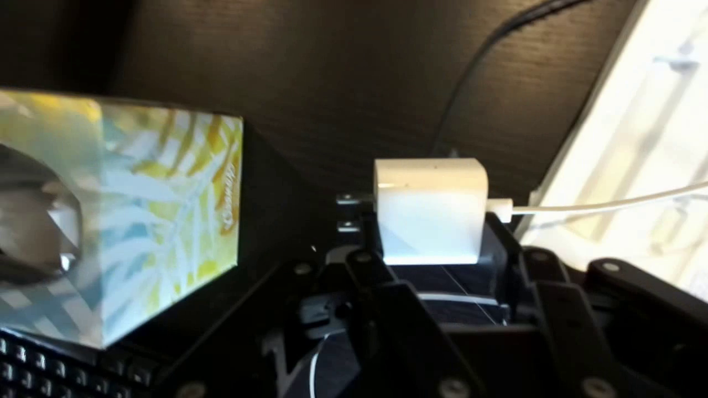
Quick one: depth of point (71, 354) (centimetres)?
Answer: 32.9 centimetres
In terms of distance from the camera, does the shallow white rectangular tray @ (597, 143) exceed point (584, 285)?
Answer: yep
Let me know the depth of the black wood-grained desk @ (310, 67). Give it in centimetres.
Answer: 28.1 centimetres
